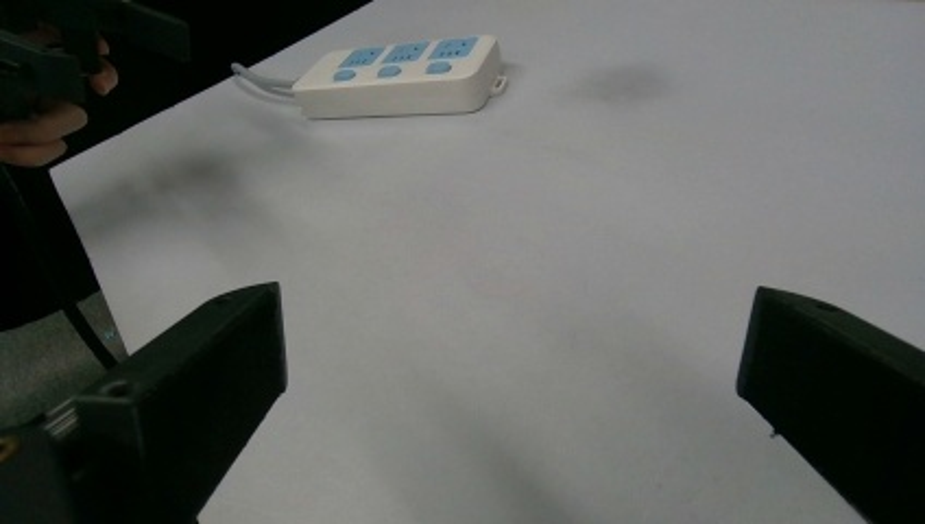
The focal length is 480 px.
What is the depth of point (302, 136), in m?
0.381
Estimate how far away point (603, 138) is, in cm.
28.0
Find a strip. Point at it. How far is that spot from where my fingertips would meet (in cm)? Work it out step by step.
Where the fingertips would meet: pixel (499, 289), depth ≈ 11.2 cm
Strip: pixel (398, 77), depth ≈ 34.5 cm
Forward = object depth − fingertip depth = 34.5 − 11.2 = 23.3 cm
Right of the fingertips ≈ -5.5 cm
Down from the fingertips ≈ -14.1 cm
Straight-line distance = √(forward² + right² + down²) = √(23.3² + (-5.5)² + (-14.1)²) = 27.8 cm
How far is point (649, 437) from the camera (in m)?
0.166
